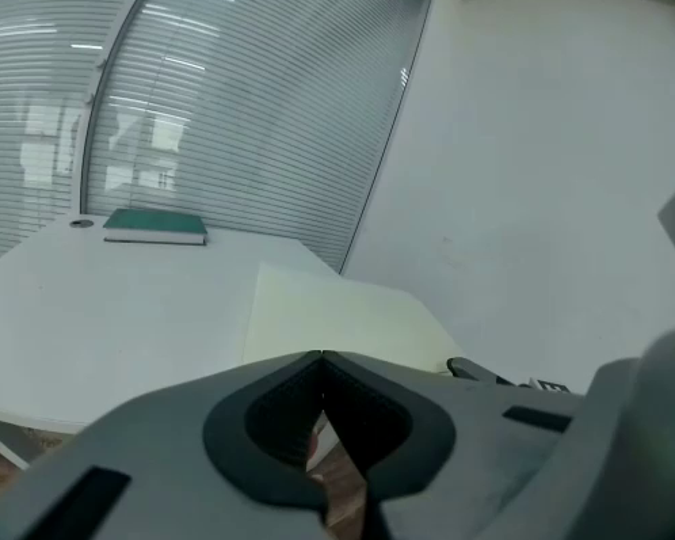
If I'm looking through this camera, how far away is the surface at <438, 304>?
[1] 2.898 m
[2] 1.648 m
[3] 0.937 m

3

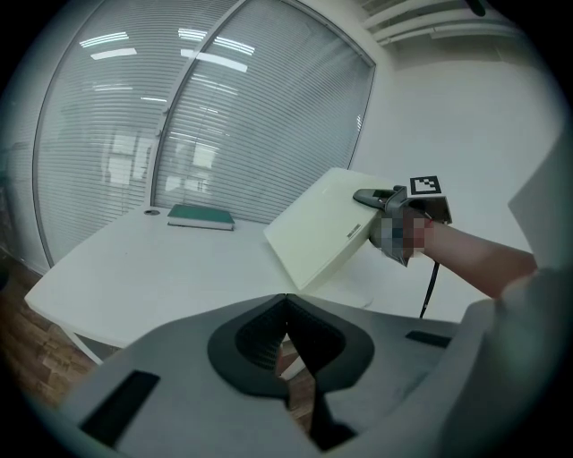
If I'm looking through this camera, how far away is the surface at <172, 312>?
[1] 0.166 m
[2] 1.661 m
[3] 0.771 m
[4] 0.358 m

1

